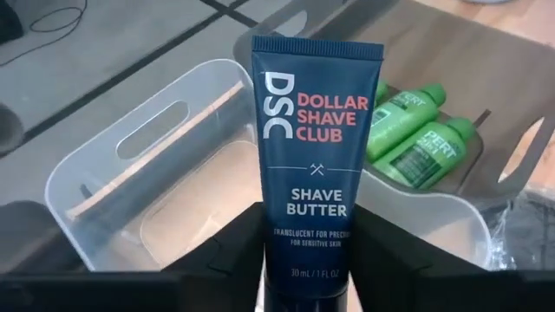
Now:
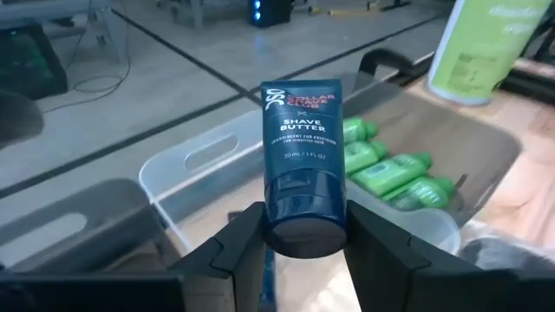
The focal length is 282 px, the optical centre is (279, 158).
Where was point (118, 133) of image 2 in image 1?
[93, 78]
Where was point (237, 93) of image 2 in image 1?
[215, 11]
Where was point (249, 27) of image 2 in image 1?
out of view
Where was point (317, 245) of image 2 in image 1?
moved
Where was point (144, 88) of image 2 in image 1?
[109, 20]
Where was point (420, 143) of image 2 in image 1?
[429, 72]
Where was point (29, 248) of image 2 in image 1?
out of view
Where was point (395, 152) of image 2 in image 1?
[397, 86]
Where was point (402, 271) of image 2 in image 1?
on the gripper
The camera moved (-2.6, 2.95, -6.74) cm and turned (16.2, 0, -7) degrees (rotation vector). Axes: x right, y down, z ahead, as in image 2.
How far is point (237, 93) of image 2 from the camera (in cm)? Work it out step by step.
Match in image 1: (215, 11)
Lens distortion: small
With the camera's turn undone = (215, 11) rotated by (-16.2, 0, 7) degrees = (233, 96)
Parallax in x = 233 - 237 = -4 px, too small to triangulate
Depth by eye ~ 215.9 cm
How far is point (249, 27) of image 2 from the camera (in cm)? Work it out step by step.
Match in image 1: out of view, so can't triangulate
Depth by eye ~ 338.0 cm
